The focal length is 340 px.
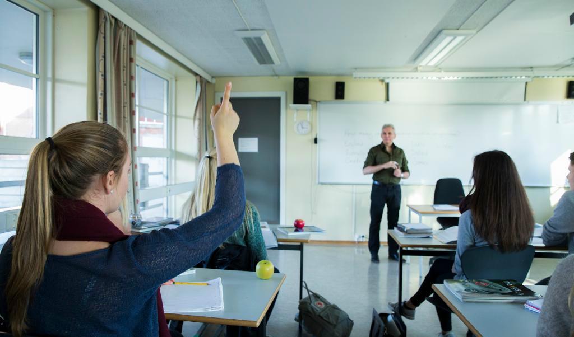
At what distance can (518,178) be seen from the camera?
74.0 inches

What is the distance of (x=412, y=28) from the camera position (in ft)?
10.6

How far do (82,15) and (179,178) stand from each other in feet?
8.47

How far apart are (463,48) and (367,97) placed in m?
1.45

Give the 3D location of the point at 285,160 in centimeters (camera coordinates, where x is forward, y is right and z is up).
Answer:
(518, -2, 12)

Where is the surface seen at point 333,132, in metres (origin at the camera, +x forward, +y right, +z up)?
(5.04, 0.70, 0.53)

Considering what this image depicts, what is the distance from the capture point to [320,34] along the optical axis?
344 centimetres

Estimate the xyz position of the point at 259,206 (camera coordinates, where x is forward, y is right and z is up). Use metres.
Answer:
(5.30, -0.44, -0.59)

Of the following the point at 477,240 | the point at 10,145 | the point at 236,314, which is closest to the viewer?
the point at 236,314

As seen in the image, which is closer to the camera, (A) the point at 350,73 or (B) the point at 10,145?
(B) the point at 10,145

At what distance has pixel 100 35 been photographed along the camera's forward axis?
8.89ft

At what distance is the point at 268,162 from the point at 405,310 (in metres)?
3.16

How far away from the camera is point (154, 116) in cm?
434

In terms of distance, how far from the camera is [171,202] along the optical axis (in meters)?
4.71

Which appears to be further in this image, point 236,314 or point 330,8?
point 330,8

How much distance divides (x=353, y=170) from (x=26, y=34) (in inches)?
158

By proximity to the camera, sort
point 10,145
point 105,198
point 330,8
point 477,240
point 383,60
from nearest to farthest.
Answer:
point 105,198
point 477,240
point 10,145
point 330,8
point 383,60

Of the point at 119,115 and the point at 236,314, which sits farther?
the point at 119,115

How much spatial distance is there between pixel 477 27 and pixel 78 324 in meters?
3.75

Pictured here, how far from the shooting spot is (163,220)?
116 inches

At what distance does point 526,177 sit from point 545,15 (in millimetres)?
2698

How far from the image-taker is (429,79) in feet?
15.8

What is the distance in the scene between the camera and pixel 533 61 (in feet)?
14.1
